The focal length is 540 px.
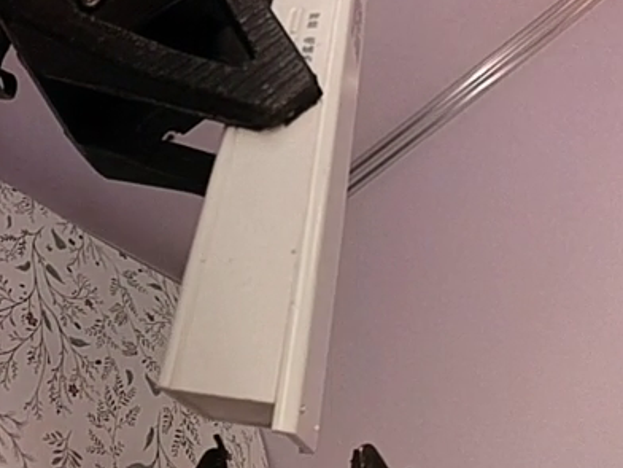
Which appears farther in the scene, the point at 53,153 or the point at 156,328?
the point at 156,328

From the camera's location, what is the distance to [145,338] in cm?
69.7

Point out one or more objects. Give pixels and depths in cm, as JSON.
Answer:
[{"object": "remote control", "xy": [272, 257], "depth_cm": 9.5}]

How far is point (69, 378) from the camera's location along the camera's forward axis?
1.769ft

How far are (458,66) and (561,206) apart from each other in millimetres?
284

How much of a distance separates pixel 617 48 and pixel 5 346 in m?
0.913

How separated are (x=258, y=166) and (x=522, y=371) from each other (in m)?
0.612

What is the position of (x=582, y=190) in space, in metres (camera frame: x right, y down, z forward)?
(0.368, -0.053, 0.672)

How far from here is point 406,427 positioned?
26.55 inches

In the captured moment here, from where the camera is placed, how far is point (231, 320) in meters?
0.090

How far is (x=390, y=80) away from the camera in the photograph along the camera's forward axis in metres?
0.791

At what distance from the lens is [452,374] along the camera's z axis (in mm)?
673

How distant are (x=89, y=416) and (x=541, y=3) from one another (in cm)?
87.0

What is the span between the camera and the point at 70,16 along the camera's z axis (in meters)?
0.115

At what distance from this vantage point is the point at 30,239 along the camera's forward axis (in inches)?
24.10

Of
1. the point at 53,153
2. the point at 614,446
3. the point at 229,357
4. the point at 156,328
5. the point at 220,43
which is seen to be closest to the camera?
the point at 229,357

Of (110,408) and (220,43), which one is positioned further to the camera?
(110,408)

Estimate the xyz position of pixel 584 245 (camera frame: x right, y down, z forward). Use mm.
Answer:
(352, 20, 643)
